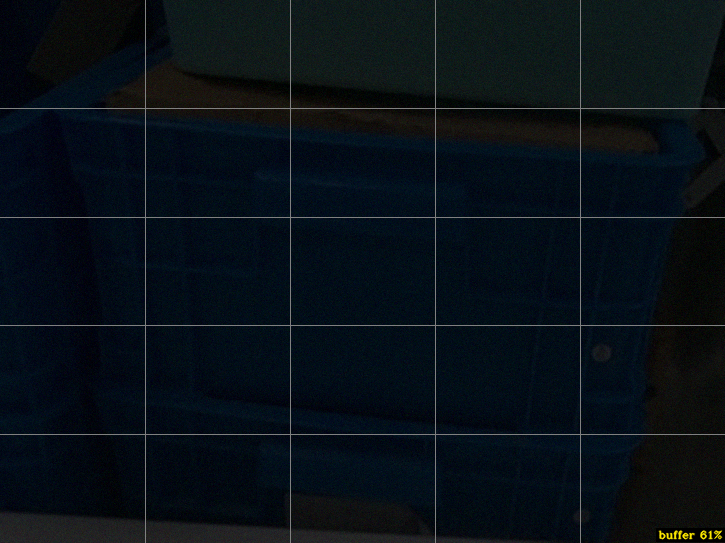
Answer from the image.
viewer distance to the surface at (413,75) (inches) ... 20.7
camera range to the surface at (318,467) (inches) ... 20.4
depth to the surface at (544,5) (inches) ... 19.4
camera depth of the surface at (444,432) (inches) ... 20.0
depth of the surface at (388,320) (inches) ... 19.5
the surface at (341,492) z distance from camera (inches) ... 20.6
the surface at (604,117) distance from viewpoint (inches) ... 20.7
